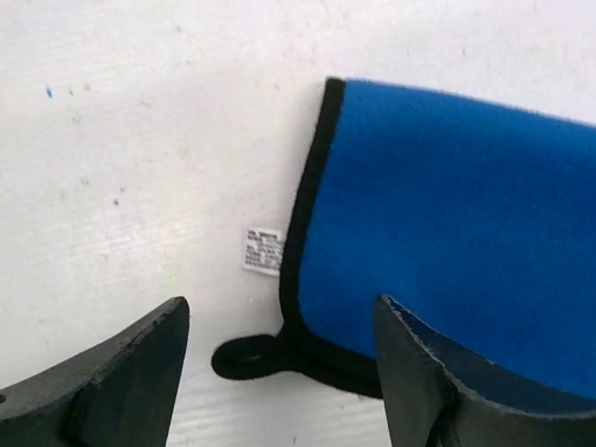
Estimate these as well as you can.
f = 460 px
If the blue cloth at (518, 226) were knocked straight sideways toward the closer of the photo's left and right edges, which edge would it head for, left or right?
Right.

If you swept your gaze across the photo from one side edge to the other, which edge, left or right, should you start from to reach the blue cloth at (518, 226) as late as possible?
Left.

